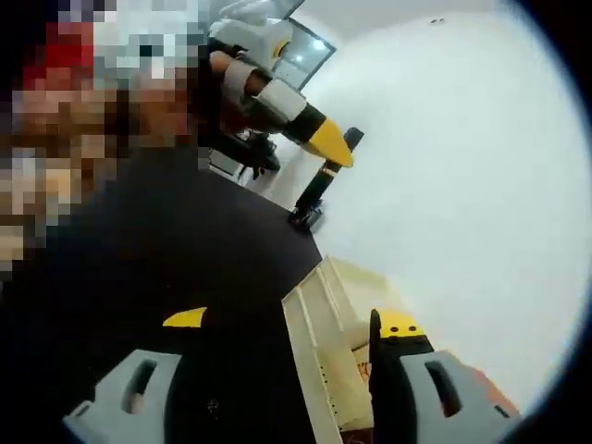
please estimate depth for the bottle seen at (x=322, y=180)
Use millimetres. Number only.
175
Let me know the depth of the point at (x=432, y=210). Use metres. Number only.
0.380
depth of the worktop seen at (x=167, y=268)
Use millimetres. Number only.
268
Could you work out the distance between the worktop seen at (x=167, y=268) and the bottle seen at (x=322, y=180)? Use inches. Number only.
10.9
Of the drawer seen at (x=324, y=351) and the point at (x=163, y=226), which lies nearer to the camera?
drawer seen at (x=324, y=351)
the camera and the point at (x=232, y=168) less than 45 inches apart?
no
